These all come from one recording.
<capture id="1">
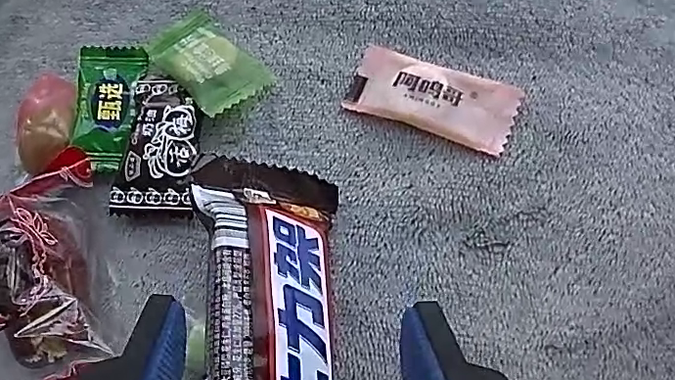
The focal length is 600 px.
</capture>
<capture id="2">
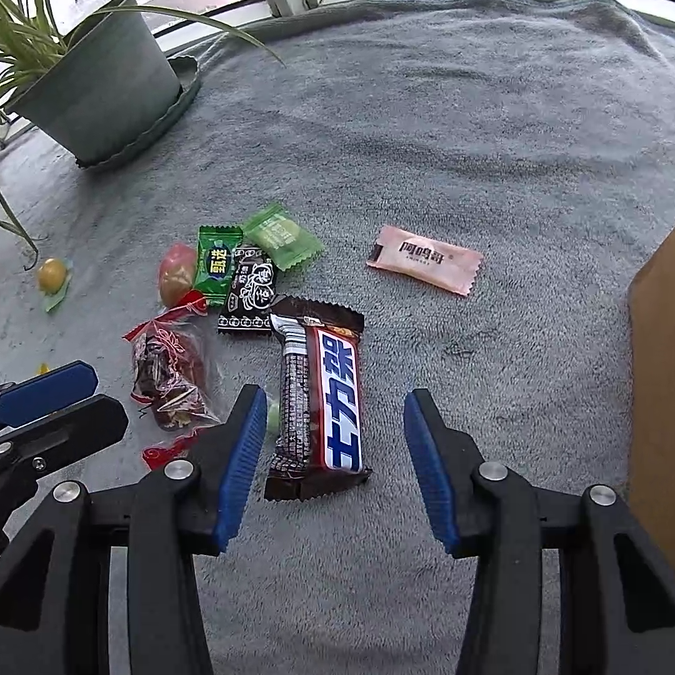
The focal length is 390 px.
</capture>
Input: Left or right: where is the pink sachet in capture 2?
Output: right
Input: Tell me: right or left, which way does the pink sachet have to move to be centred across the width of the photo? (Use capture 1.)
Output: left
